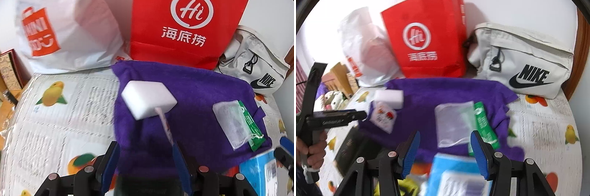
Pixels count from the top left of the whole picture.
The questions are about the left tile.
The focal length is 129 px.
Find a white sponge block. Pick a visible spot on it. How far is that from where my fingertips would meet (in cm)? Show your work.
Where the fingertips would meet: at (146, 144), depth ≈ 13.1 cm
White sponge block: at (148, 98), depth ≈ 17.7 cm
Ahead = object depth − fingertip depth = 17.7 − 13.1 = 4.6 cm
Right of the fingertips ≈ 0.4 cm
Down from the fingertips ≈ -5.4 cm
Total distance = √(ahead² + right² + down²) = √(4.6² + 0.4² + (-5.4)²) = 7.1 cm
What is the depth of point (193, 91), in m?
0.267
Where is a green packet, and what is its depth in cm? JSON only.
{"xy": [253, 125], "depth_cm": 23.0}
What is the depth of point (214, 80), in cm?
27.4
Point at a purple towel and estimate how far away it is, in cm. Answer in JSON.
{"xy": [190, 100], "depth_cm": 25.5}
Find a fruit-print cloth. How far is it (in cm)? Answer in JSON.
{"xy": [54, 113], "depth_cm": 20.1}
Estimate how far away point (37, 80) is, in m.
0.232
